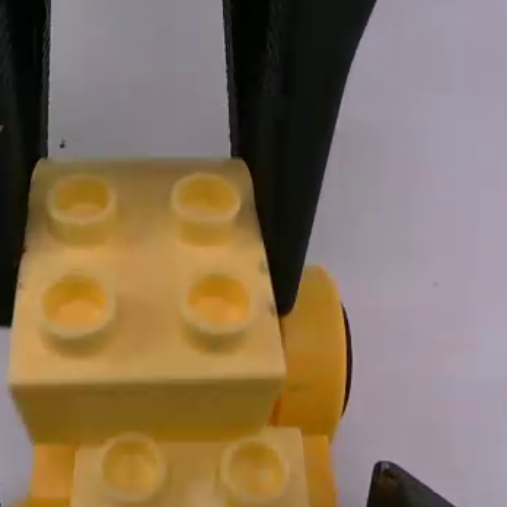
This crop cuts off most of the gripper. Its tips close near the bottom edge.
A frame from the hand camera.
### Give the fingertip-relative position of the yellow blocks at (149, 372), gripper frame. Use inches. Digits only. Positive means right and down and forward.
[-0.2, -1.4, -0.6]

